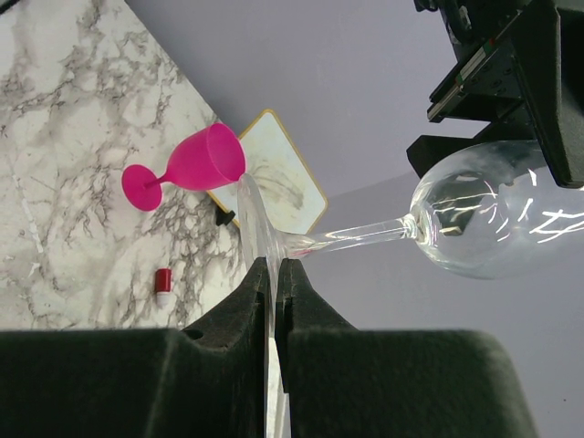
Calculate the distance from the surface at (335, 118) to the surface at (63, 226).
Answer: 60.8 cm
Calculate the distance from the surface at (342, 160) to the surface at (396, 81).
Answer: 24.3 cm
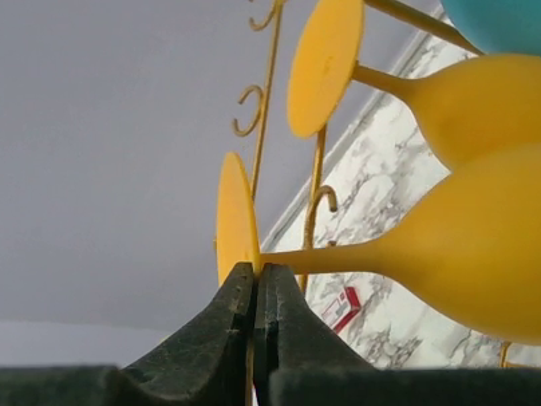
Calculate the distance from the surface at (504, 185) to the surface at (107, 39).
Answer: 59.2 cm
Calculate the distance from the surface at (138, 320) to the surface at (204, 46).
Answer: 65.4 cm
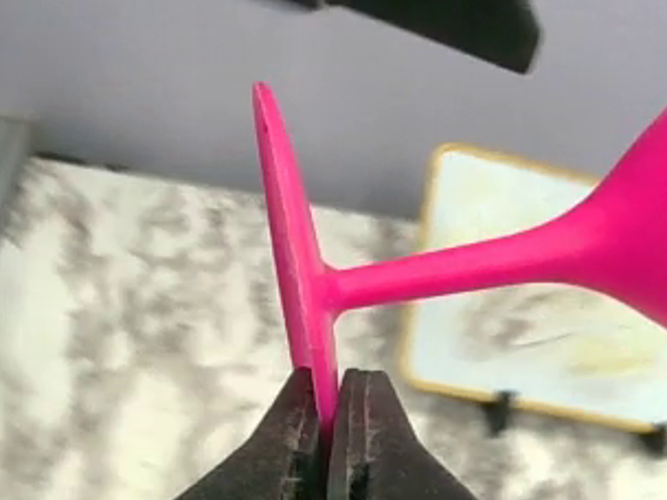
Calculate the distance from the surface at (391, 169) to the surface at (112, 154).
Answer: 27.8 cm
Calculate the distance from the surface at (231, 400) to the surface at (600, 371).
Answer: 31.1 cm
